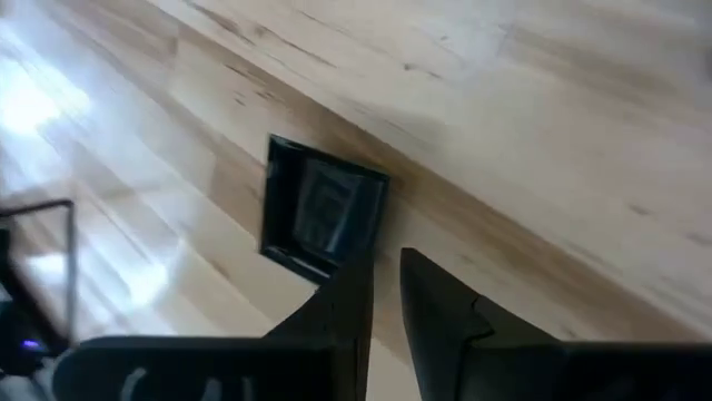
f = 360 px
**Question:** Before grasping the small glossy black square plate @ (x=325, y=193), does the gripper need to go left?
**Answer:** yes

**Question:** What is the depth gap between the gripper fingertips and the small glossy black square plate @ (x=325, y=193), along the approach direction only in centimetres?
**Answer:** 6.0 centimeters

